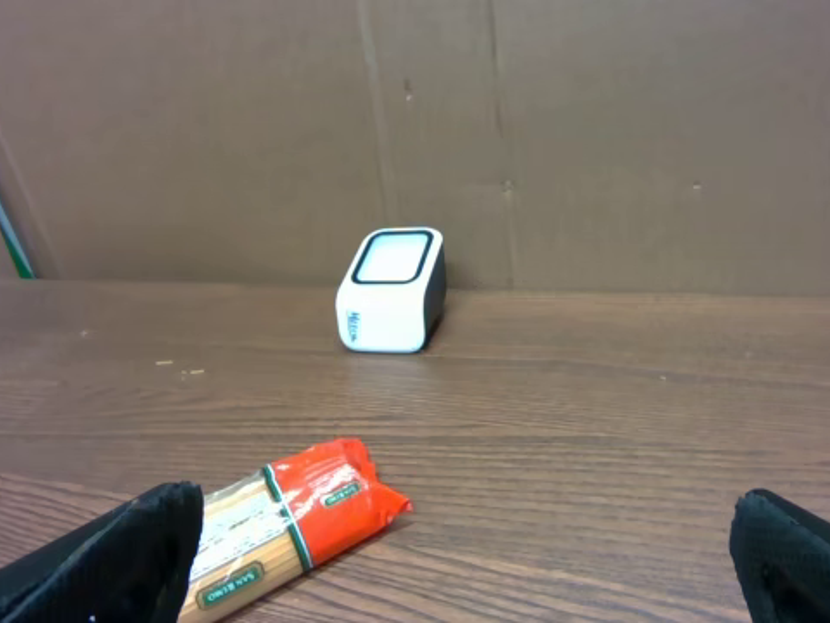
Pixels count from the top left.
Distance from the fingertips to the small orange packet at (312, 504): 25.4 centimeters.
